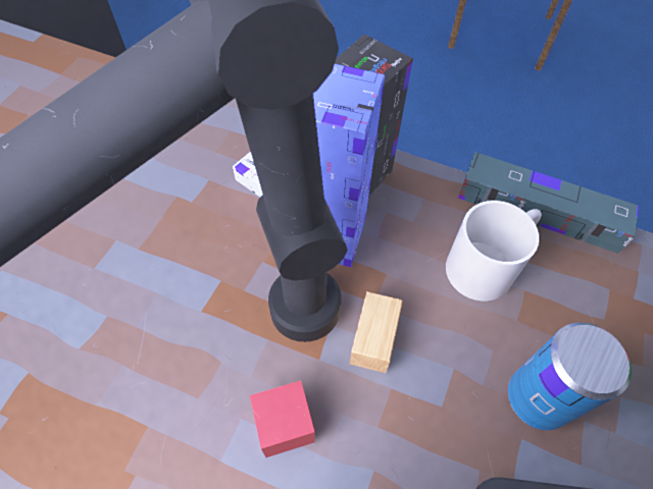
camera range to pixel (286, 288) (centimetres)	48.0
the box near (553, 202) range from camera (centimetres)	59.0
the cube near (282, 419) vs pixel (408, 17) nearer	cube near (282, 419)
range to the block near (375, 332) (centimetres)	50.5
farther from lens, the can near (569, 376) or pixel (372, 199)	pixel (372, 199)
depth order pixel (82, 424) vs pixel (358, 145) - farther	pixel (82, 424)
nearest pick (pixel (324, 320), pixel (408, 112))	pixel (324, 320)
